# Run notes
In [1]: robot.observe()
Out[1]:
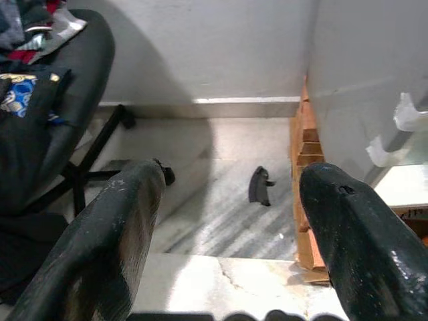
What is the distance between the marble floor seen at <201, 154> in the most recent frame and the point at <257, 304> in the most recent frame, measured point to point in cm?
approx. 48.9 cm
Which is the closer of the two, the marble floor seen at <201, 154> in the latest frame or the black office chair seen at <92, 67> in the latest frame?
the black office chair
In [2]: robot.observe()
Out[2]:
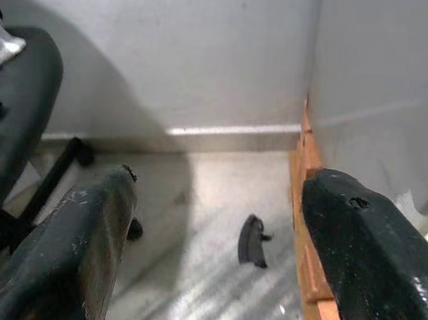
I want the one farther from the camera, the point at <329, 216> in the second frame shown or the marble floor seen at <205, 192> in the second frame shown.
the marble floor seen at <205, 192> in the second frame shown
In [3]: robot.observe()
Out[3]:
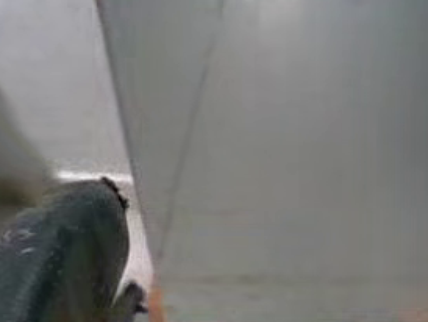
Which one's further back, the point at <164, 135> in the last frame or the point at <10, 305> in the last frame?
the point at <164, 135> in the last frame
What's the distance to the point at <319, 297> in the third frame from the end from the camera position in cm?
approx. 68.6 cm
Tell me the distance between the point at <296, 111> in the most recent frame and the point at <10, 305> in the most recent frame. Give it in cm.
approx. 56.7 cm
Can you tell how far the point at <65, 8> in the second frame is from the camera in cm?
approx. 67.0 cm
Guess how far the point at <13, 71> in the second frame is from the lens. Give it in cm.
approx. 51.4 cm
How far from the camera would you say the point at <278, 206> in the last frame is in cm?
approx. 70.0 cm
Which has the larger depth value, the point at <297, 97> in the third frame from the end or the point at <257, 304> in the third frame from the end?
the point at <297, 97> in the third frame from the end
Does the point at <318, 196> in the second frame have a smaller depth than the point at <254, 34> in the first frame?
yes
